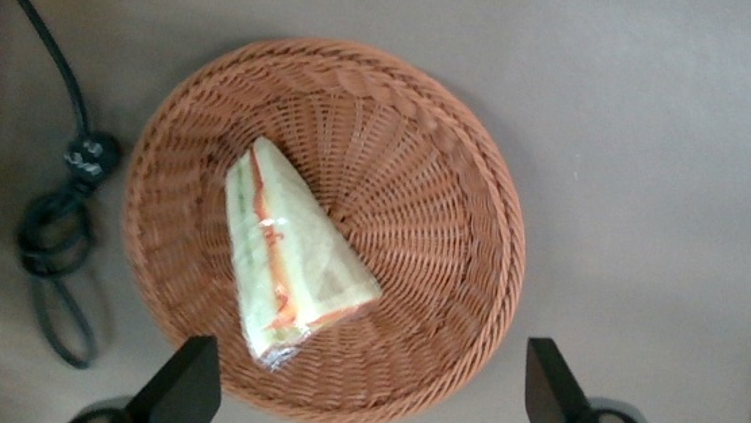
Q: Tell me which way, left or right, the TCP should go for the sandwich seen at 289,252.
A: Looks like left.
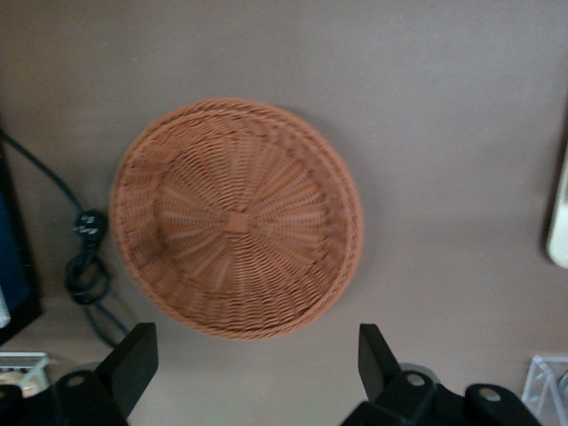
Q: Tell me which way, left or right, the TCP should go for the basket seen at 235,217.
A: Looks like left.
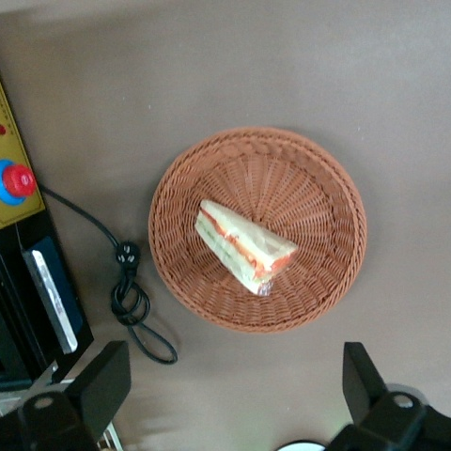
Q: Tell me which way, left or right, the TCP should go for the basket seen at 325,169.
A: Looks like right.
